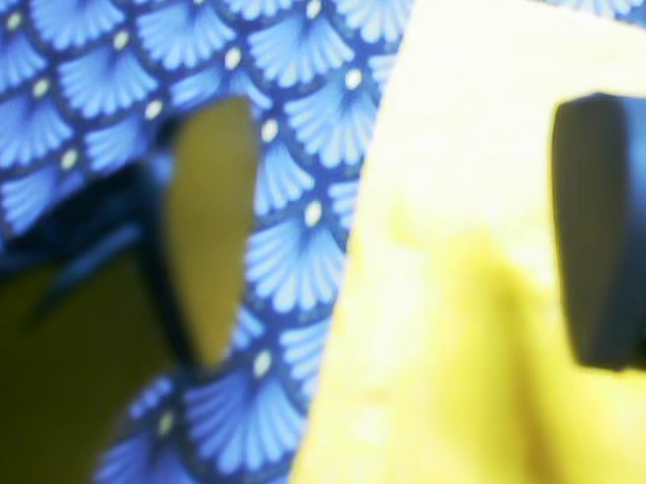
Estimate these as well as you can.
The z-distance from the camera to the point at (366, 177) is 17.8 centimeters.
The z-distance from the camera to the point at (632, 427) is 14.6 centimeters.
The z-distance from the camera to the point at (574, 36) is 17.1 centimeters.
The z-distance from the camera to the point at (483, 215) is 16.6 centimeters.
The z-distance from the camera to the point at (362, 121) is 18.2 centimeters.
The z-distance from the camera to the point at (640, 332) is 8.5 centimeters.
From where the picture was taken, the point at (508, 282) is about 16.1 centimeters away.
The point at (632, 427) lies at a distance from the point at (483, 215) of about 6.0 centimeters.
